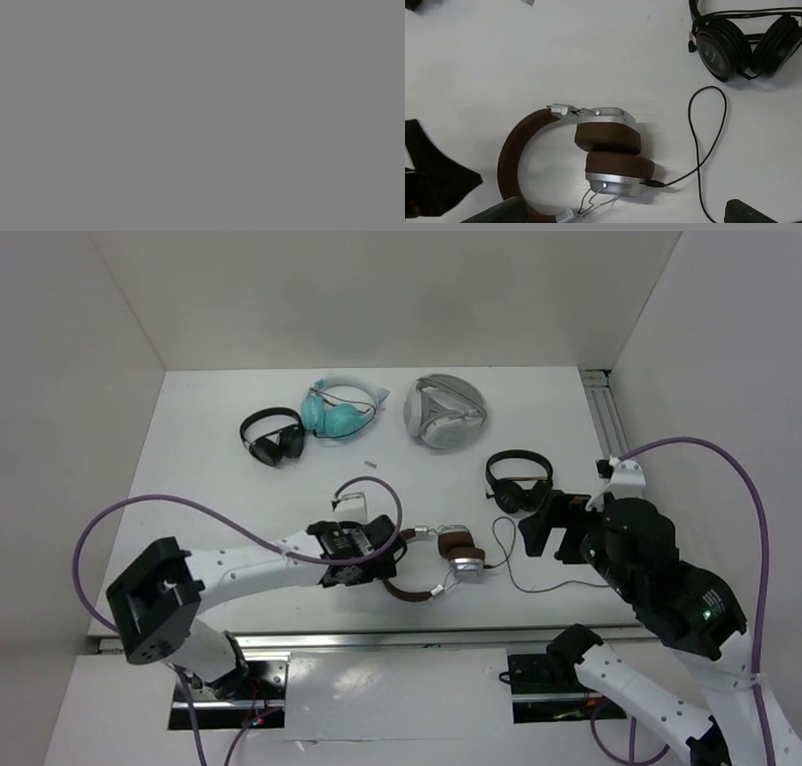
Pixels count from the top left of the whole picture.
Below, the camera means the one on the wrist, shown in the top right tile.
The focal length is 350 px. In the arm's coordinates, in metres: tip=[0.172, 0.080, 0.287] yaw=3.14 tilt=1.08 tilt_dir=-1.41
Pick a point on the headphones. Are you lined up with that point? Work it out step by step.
Headphones: pixel (609, 139)
Where the gripper would land, going straight down: (703, 218)
Offset right in the picture: about -0.089 m
Offset up in the picture: about 0.086 m
Picture right, in the arm's axes = (cos(yaw), sin(yaw)) = (cos(3.14), sin(3.14)) = (-1.000, 0.002)
Picture up, in the arm's axes = (-sin(yaw), cos(yaw)) = (-0.002, -1.000)
Move = offset right * picture right + offset up * picture up = -0.089 * (-1.000, 0.002) + 0.086 * (-0.002, -1.000) = (0.089, -0.086) m
Target = tip + move = (0.172, 0.080) + (0.089, -0.086) = (0.261, -0.006) m
Distance to move = sqrt(0.089^2 + (-0.086)^2) = 0.124 m
Lined up (within 0.02 m)? 0.124 >= 0.02, so no
